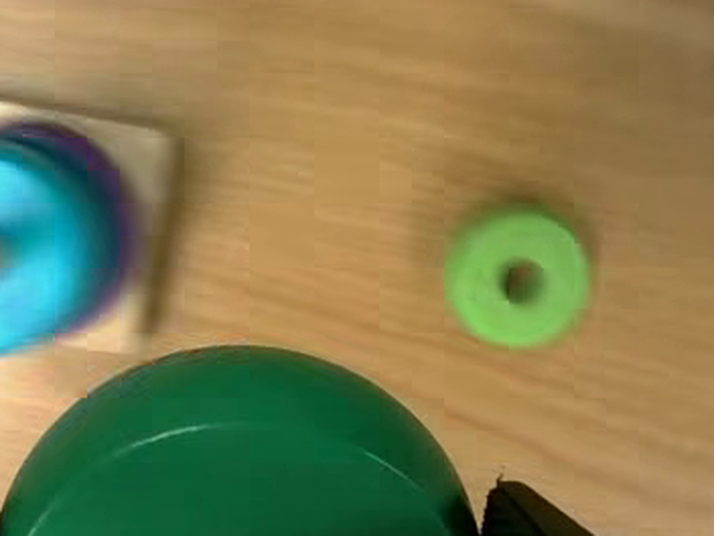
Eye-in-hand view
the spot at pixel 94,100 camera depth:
284 millimeters
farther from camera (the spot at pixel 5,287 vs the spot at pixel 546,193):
the spot at pixel 546,193
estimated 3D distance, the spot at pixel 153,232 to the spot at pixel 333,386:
208 millimeters
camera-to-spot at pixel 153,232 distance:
283 millimeters
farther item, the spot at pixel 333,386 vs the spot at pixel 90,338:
the spot at pixel 90,338
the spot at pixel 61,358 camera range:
301 millimeters
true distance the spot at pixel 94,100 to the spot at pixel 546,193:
177 millimeters
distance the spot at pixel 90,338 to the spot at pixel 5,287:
71 millimeters
